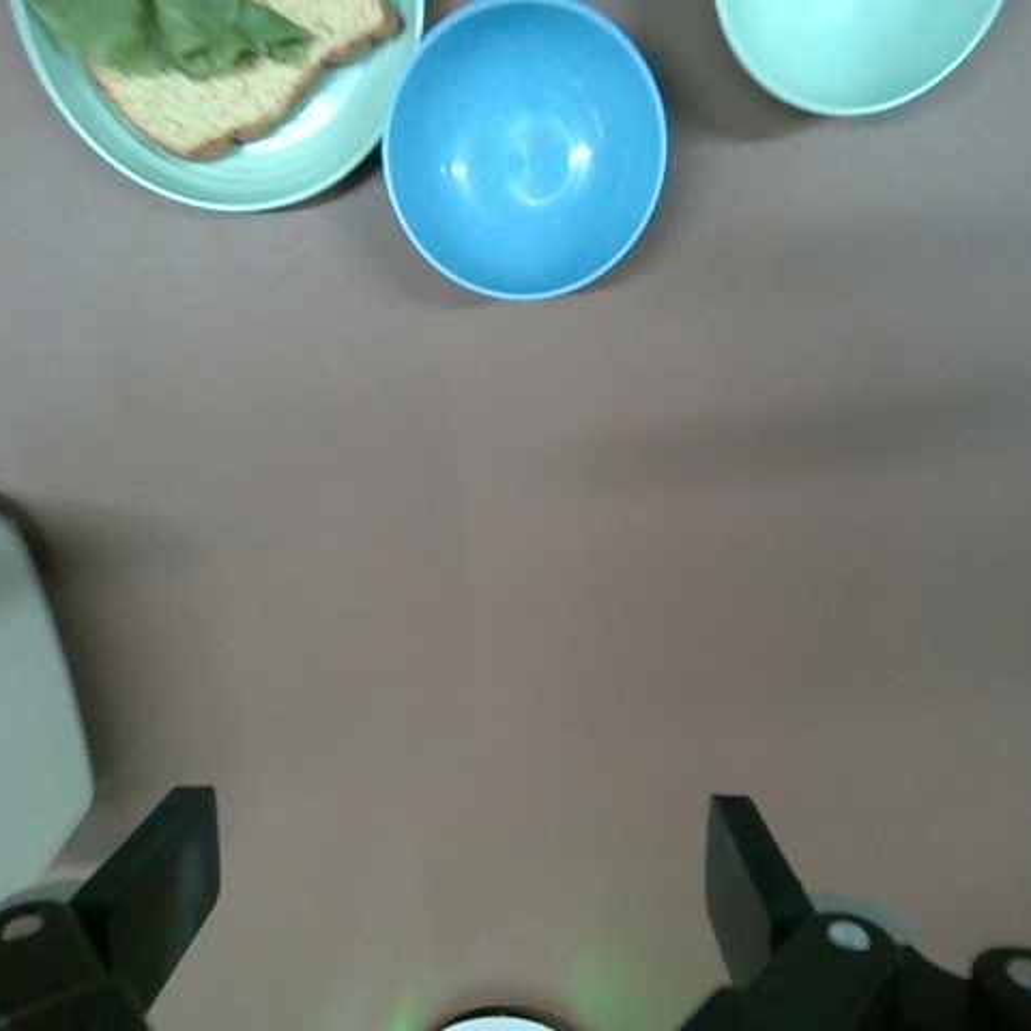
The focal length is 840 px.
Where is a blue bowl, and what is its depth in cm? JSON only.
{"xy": [525, 129], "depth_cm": 43.9}
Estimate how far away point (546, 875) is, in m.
0.61
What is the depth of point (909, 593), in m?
0.53
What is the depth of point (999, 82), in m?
0.43
